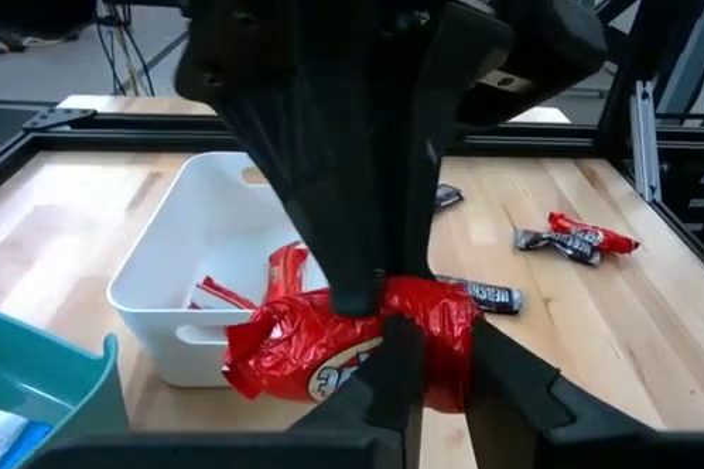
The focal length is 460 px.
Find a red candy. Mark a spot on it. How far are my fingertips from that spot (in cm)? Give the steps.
Where the fingertips would meet: pixel (442, 335), depth ≈ 11.0 cm
Red candy: pixel (608, 242), depth ≈ 44.0 cm
Forward = object depth − fingertip depth = 44.0 − 11.0 = 33.0 cm
Right of the fingertips ≈ 19.1 cm
Down from the fingertips ≈ -3.2 cm
Straight-line distance = √(forward² + right² + down²) = √(33.0² + 19.1² + (-3.2)²) = 38.3 cm
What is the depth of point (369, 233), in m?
0.108
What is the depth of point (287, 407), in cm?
30.1
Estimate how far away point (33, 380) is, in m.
0.293
